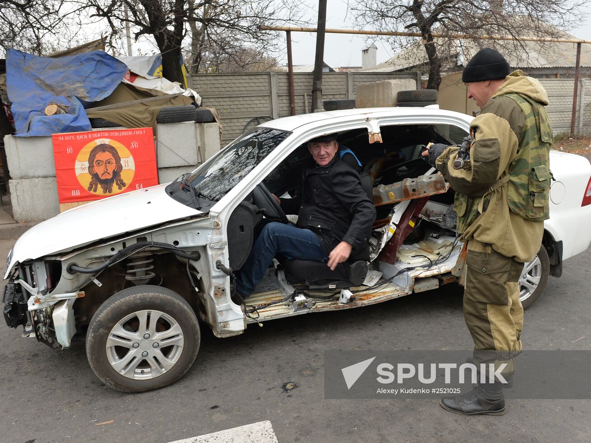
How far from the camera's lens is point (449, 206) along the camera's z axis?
461 cm

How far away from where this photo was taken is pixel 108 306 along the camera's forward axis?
10.3 ft

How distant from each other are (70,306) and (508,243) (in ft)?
8.87

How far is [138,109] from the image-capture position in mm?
8394

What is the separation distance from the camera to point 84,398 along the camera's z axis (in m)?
3.27

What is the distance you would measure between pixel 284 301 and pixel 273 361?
46cm

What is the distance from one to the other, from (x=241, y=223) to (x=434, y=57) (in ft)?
35.0

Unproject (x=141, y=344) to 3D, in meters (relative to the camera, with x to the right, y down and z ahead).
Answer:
(-0.99, 0.80, 3.24)

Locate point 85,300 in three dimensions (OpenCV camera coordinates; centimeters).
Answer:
(-145, 54, 346)

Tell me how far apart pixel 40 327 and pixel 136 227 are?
0.89 m

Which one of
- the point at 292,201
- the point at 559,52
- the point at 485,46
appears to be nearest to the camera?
the point at 292,201

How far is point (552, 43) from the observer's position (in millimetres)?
14468

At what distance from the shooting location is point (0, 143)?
10052 millimetres

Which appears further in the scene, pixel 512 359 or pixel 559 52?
pixel 559 52

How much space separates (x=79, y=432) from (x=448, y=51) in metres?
11.8

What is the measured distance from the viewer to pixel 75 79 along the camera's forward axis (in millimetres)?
8973

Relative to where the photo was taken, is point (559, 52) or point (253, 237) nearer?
point (253, 237)

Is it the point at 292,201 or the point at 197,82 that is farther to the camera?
the point at 197,82

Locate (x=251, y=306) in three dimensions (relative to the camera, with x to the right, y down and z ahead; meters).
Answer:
(-0.33, 0.64, 3.76)

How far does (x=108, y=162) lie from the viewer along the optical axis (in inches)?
309

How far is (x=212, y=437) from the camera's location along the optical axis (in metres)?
2.79

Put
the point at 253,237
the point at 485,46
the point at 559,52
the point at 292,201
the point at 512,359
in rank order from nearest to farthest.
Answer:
the point at 512,359, the point at 253,237, the point at 292,201, the point at 485,46, the point at 559,52

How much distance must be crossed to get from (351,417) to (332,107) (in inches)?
131
